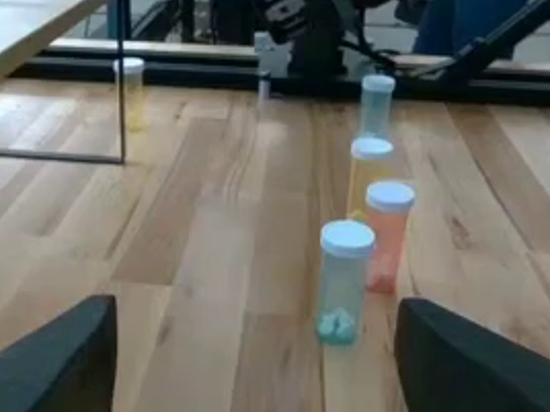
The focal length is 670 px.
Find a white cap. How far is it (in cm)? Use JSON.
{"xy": [343, 236], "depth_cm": 33.0}
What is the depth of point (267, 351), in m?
0.35
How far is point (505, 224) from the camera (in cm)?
47.0
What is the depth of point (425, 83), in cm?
70.2
